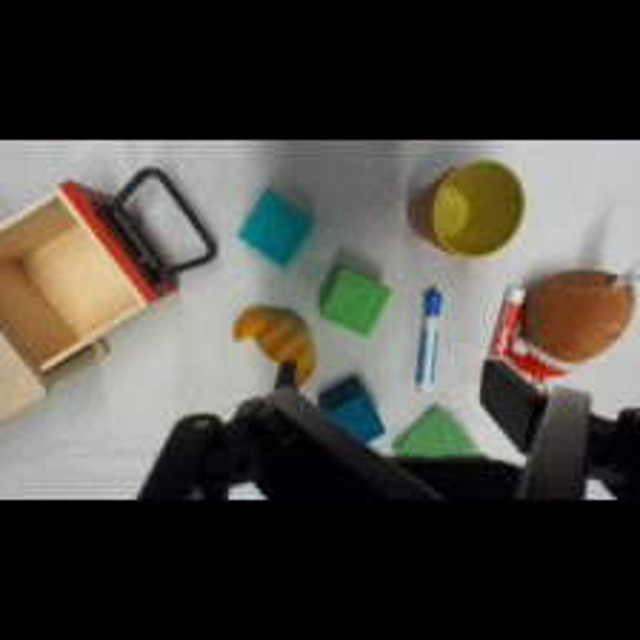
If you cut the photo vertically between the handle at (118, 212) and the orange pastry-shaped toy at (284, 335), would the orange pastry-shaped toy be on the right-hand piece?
Yes.

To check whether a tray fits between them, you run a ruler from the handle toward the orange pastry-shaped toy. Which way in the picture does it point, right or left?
Right.

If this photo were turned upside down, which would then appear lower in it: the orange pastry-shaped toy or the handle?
The handle.

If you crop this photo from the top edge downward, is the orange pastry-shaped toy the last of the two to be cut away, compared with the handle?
Yes.

